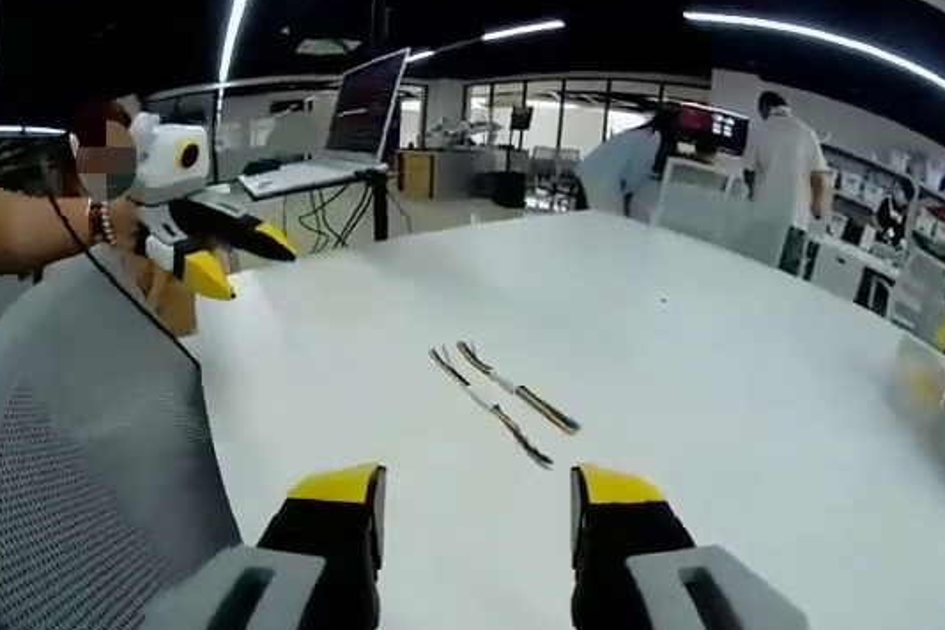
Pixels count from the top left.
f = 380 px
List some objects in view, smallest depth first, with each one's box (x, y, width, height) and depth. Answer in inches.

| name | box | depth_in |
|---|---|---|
| laptop | [239, 48, 170, 150] | 27.6 |
| computer monitor | [326, 50, 83, 113] | 27.6 |
| white office chair | [729, 200, 62, 67] | 32.8 |
| white office chair | [651, 158, 82, 86] | 39.8 |
| computer monitor | [678, 103, 71, 53] | 91.9 |
| computer monitor | [510, 106, 24, 25] | 186.5 |
| white office chair | [262, 111, 65, 45] | 203.9 |

